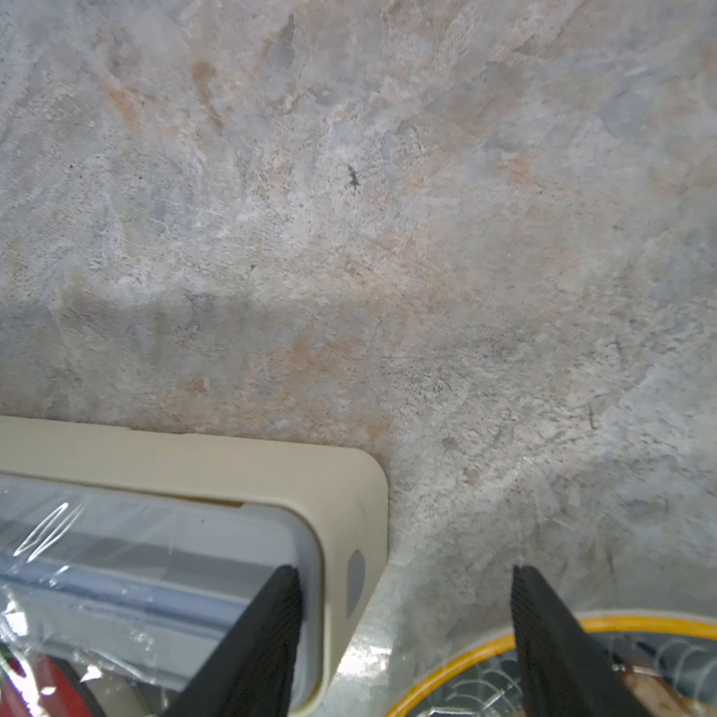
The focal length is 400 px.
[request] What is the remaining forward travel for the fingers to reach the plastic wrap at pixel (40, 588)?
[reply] It's 11 millimetres.
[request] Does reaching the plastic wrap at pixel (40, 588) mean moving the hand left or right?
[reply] Easy: left.
